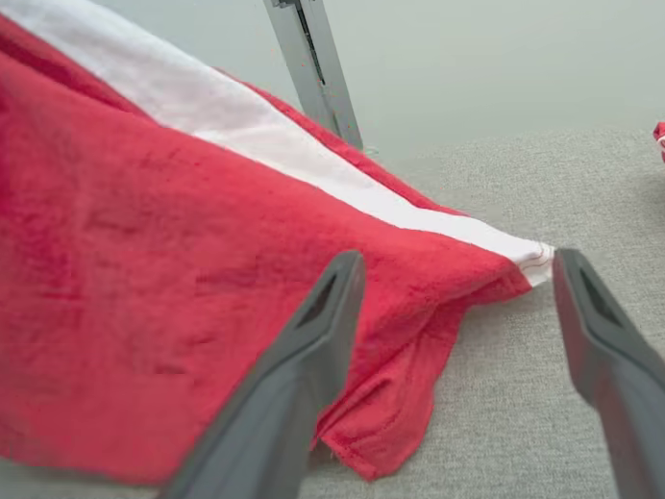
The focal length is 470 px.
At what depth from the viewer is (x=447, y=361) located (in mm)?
218

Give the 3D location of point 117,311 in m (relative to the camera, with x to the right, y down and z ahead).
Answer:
(-0.082, 0.024, 0.209)

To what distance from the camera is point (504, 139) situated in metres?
0.403

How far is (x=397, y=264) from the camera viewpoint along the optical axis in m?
0.187

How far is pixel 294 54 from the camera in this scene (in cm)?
71.0

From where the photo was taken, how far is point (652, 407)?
63 millimetres

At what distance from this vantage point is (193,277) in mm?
200

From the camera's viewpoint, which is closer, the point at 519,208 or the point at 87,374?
the point at 87,374

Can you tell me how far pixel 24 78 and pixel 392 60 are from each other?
0.557 m

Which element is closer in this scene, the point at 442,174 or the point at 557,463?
the point at 557,463

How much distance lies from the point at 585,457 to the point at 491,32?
60.5 centimetres

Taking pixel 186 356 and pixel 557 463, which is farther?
pixel 186 356

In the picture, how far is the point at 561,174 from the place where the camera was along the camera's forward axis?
316 mm

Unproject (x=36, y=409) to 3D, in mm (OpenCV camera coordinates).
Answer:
(-116, 63, 220)

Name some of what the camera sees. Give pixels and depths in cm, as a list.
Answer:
- garment [65,266]: 21.3 cm

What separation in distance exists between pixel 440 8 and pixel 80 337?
1.948 feet

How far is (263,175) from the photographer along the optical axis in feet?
0.639

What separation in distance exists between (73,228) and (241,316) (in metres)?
0.073
